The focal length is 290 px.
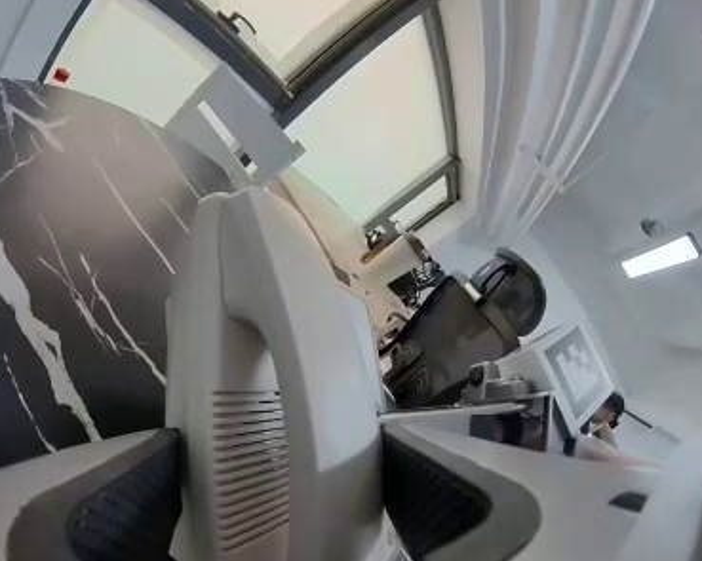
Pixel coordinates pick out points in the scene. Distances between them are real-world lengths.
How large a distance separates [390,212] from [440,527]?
2613 millimetres

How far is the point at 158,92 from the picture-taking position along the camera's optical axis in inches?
31.46

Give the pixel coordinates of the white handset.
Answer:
[261, 352]

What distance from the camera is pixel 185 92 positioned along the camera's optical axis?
870 mm

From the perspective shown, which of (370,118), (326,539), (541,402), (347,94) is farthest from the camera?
(370,118)

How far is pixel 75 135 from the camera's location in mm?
202

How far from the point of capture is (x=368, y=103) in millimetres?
1475

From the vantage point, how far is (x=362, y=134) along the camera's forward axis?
165.2 centimetres

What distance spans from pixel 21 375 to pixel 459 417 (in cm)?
23.9

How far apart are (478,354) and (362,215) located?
75.18 inches

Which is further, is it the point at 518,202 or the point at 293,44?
the point at 518,202

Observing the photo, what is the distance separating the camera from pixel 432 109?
180.7 cm

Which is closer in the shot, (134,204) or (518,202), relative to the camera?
(134,204)

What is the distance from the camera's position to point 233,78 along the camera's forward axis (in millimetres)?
600

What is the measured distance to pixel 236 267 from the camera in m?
0.101

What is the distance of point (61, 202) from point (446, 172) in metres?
2.766

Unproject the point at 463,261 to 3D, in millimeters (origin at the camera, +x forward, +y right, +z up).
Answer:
(3796, 1475, 249)

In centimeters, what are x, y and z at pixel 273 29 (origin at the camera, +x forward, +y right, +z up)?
(90.0, -25.3, 99.9)
